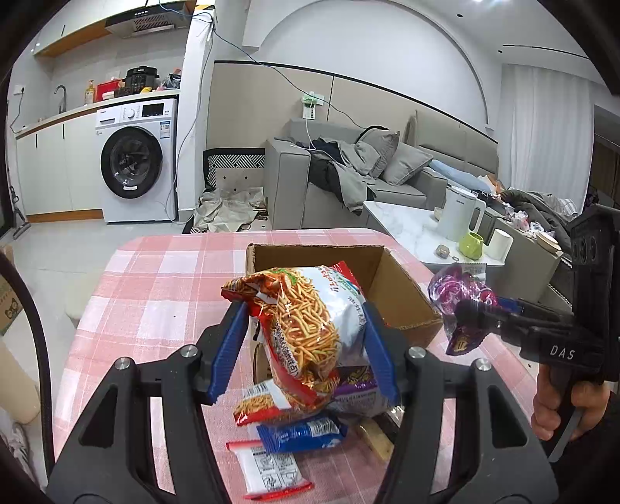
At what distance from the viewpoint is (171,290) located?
0.381 metres

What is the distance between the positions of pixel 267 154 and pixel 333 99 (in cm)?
88.4

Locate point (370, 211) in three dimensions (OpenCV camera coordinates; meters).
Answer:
(0.336, -0.155, 1.187)

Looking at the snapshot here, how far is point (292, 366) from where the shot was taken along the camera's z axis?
101 mm

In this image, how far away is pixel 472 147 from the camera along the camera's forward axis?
98.24 inches

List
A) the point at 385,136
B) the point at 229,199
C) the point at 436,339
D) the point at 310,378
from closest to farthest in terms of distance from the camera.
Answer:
the point at 310,378, the point at 436,339, the point at 385,136, the point at 229,199

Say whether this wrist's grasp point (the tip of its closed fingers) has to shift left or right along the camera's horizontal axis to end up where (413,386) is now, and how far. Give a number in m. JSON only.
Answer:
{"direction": "right", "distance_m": 0.036}

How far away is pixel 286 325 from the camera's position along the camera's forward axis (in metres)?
0.109

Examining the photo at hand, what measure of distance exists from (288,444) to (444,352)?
31.8 cm

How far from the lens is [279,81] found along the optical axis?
72.07 inches

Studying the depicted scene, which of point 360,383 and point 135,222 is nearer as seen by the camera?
point 360,383

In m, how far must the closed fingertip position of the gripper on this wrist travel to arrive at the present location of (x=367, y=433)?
0.208

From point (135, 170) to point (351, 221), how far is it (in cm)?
167.5

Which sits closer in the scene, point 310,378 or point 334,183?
point 310,378

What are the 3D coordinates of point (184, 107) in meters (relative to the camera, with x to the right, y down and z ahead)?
(-0.811, -0.902, 1.278)

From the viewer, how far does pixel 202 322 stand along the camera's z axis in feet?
1.103

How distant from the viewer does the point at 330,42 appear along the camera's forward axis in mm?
1720

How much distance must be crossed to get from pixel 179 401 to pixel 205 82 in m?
2.002

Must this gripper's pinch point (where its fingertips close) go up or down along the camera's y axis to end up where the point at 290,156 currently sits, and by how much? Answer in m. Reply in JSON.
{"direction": "up", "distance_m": 0.548}

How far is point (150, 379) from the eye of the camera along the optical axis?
6.0 centimetres

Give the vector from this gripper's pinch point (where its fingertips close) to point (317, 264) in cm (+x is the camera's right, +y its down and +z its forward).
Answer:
(2.1, 0.2, 24.2)

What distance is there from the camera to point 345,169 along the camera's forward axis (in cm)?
162.5

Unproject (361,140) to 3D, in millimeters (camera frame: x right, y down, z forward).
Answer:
(504, -892, 1953)

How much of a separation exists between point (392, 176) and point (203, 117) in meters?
1.673

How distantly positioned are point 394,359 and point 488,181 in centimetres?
359.4

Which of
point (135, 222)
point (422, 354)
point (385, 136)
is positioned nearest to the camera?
point (422, 354)

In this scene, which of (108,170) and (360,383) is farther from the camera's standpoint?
(108,170)
